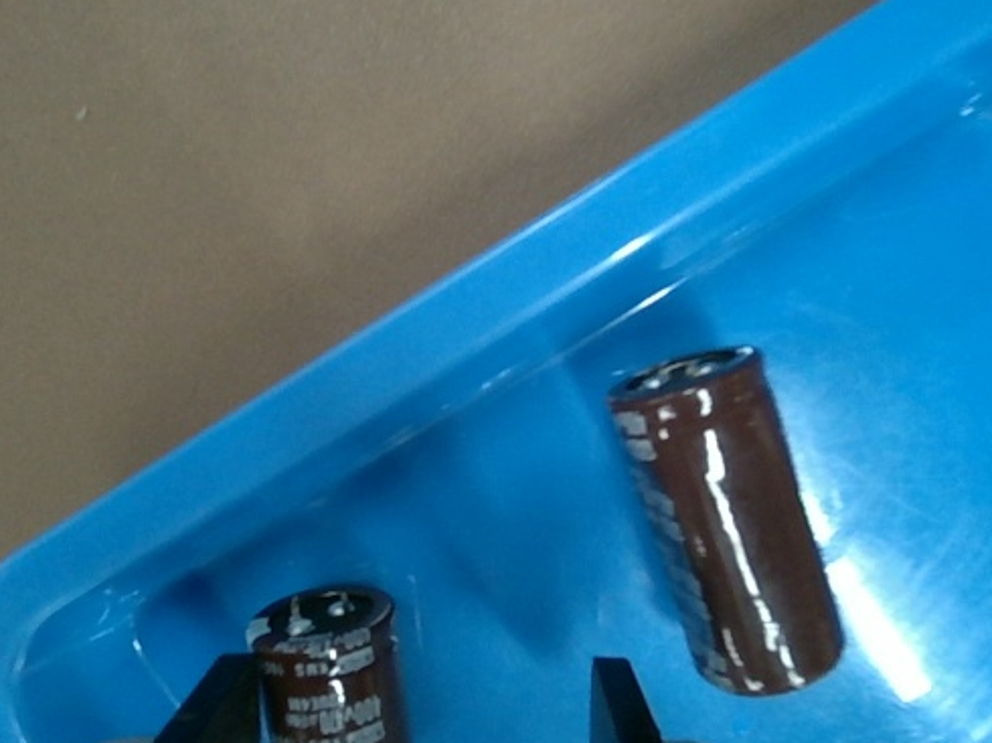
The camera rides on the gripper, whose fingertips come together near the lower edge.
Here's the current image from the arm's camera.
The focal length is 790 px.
| claw tip to the tray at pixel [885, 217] distance | 13.7cm. |
| pre-approach end effector alignment for the dark brown capacitor at pixel [697, 420] | Right 5.0cm; up 6.4cm. |
